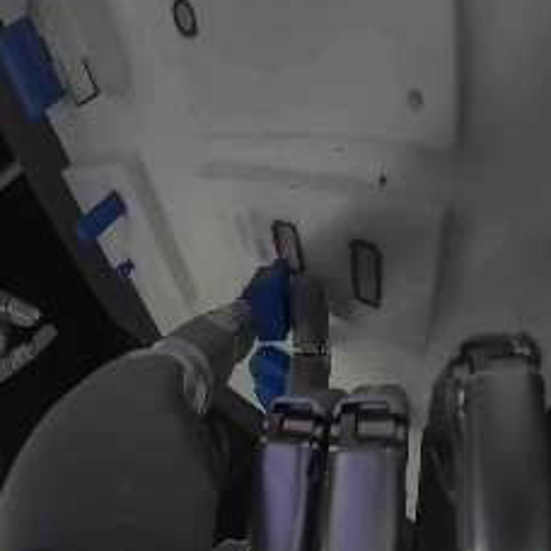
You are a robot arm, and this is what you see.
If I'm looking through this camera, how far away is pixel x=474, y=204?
0.087 m.
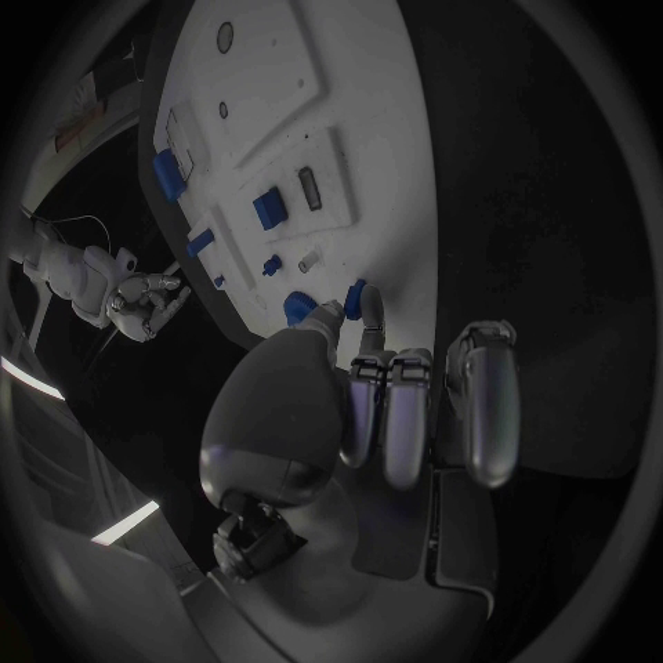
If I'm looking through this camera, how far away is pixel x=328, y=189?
0.105 m.
